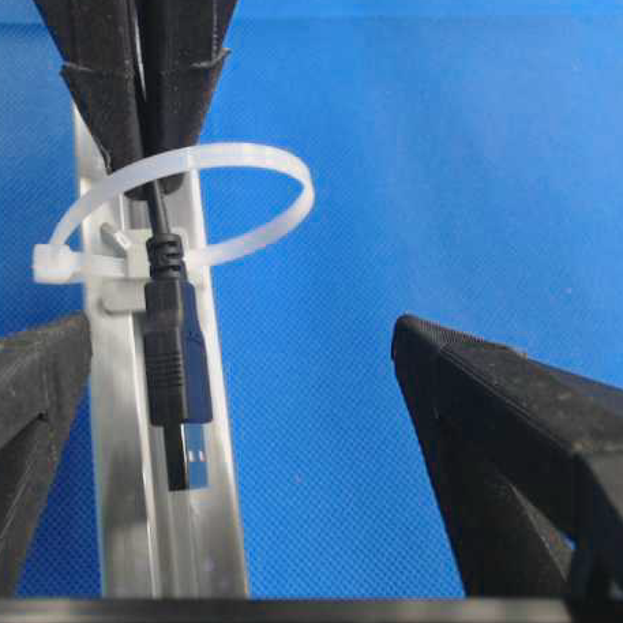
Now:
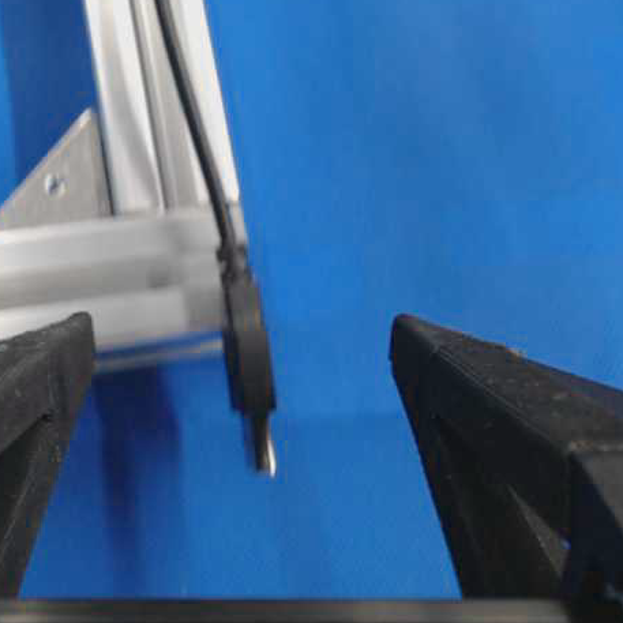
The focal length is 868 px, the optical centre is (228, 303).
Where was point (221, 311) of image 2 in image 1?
moved
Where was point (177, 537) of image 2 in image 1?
out of view
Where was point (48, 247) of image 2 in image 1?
out of view
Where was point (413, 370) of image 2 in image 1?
on the gripper
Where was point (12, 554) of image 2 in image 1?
on the gripper
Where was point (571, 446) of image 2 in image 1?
on the gripper
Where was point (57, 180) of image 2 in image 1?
out of view
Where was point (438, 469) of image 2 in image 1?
on the gripper
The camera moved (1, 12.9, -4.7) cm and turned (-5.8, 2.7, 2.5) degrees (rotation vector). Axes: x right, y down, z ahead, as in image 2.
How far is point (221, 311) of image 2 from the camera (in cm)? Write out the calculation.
Match in image 1: it moved, so can't triangulate
Depth by eye ≈ 19.4 cm
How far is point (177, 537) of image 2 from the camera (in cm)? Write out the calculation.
Match in image 1: out of view, so can't triangulate
Depth by eye ≈ 20.7 cm
